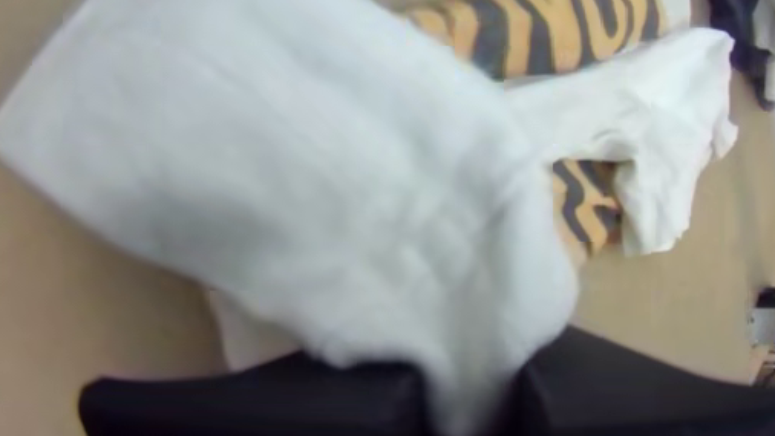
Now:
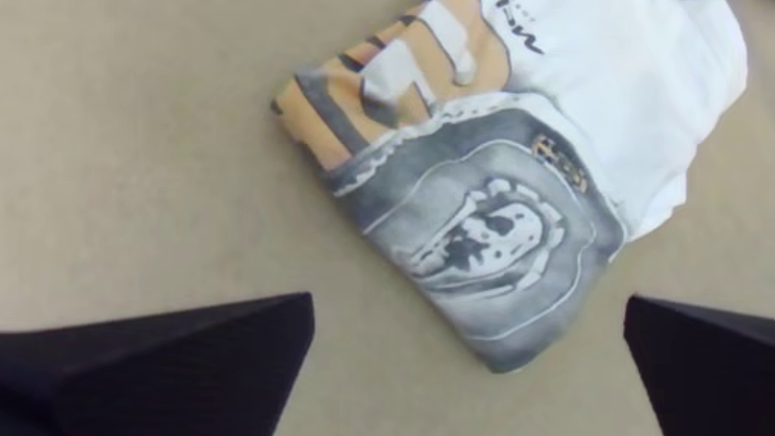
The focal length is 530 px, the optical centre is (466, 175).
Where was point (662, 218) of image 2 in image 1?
[671, 246]
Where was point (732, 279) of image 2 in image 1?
[689, 322]
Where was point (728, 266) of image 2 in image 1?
[688, 310]
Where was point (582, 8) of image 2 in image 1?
[665, 51]
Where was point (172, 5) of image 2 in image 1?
out of view
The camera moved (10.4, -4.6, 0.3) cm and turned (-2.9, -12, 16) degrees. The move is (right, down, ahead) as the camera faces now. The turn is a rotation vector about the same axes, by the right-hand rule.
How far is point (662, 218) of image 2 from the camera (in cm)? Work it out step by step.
In image 1: (671, 246)
Lens distortion: too large to triangulate
Estimated depth ≈ 32.8 cm
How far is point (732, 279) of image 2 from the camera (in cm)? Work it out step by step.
In image 1: (689, 322)
Lens distortion: too large to triangulate
Estimated depth ≈ 40.4 cm
